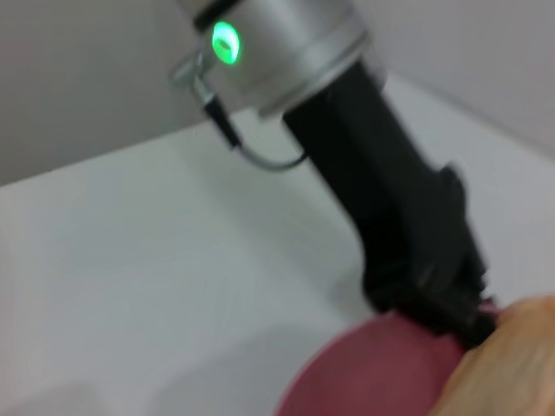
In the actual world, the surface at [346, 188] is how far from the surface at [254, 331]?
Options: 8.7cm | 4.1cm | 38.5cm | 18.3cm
18.3cm
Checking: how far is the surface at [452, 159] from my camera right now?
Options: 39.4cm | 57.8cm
57.8cm
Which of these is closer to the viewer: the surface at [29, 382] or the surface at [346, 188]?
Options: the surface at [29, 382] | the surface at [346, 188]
the surface at [346, 188]
